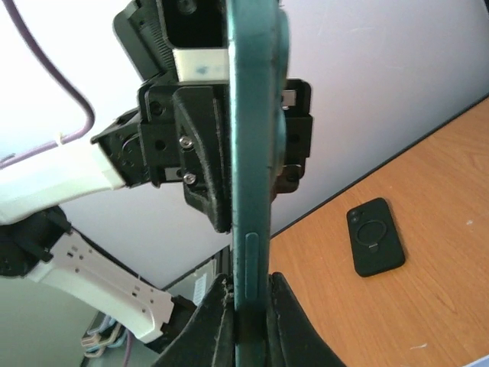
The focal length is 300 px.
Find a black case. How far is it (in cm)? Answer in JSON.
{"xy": [377, 251], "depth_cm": 46.4}
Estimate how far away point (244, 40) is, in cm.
5.2
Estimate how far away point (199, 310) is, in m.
0.072
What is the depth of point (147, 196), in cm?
72.6
